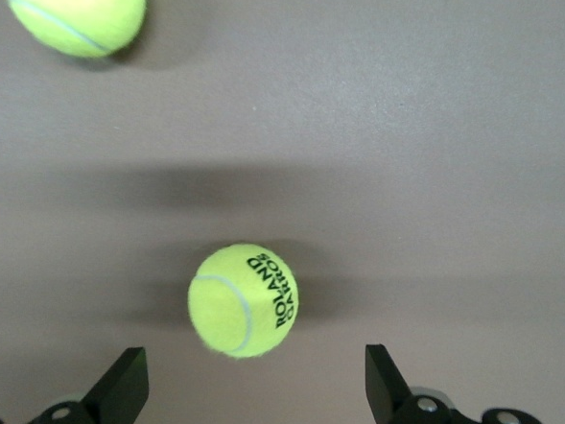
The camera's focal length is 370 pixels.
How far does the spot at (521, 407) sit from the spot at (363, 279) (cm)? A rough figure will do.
16 cm
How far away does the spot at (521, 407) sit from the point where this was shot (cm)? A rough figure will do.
28 cm
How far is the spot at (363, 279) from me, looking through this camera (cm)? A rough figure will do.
26 cm
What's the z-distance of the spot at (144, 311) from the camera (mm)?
268 mm
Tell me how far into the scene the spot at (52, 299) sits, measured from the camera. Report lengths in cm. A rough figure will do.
27 cm
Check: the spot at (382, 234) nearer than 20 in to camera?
Yes
